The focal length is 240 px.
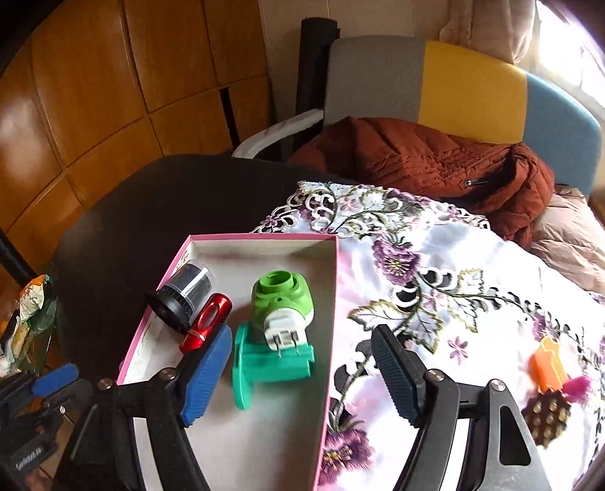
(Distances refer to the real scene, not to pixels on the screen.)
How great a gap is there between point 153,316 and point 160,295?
0.053m

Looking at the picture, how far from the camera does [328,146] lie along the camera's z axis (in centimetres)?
68.5

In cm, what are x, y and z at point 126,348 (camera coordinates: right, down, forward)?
(-20.7, 11.5, 19.8)

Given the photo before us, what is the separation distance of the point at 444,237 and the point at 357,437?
0.260 m

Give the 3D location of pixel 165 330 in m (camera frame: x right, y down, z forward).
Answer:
(-0.149, 0.090, 0.211)

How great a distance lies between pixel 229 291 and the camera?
0.792 ft

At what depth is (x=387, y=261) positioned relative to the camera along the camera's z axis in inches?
9.91

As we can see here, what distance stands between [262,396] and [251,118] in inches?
50.61

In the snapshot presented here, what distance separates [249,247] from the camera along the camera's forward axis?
27.1cm

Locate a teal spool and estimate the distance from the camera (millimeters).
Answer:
[272,365], 148 millimeters

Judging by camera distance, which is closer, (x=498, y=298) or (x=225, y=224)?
(x=498, y=298)

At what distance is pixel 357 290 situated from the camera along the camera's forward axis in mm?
228

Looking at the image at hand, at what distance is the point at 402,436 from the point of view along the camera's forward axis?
0.125m

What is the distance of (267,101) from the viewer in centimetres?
117.9

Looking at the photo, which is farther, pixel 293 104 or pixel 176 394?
pixel 293 104

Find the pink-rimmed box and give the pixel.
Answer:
[329,314]

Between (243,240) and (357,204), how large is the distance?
160 millimetres

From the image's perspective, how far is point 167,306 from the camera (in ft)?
0.575

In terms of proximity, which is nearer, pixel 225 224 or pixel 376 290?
pixel 376 290
